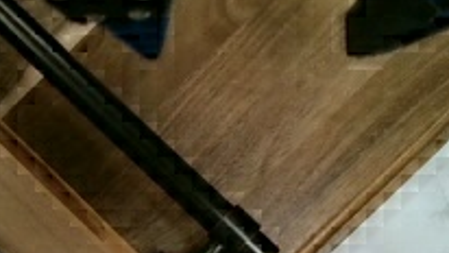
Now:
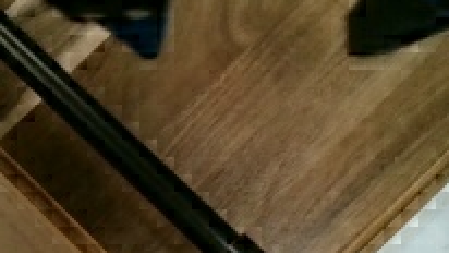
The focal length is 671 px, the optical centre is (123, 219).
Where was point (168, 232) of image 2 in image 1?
[167, 203]
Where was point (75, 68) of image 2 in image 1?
[76, 48]
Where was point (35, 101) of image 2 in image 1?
[38, 78]
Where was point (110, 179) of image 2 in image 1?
[111, 153]
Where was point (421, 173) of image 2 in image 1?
[409, 144]
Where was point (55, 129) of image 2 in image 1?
[58, 105]
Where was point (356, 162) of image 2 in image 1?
[347, 134]
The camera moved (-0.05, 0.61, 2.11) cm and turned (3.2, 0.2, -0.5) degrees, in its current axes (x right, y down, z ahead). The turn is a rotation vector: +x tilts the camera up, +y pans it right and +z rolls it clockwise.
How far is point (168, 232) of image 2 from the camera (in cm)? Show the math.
Same point in image 1: (167, 203)
Lens distortion: small
With the camera's turn undone = (167, 203) rotated by (-3.2, -0.2, 0.5) degrees = (165, 241)
Disparity in y = 241 − 232 = 9 px, too small to triangulate
Depth ≈ 43.7 cm
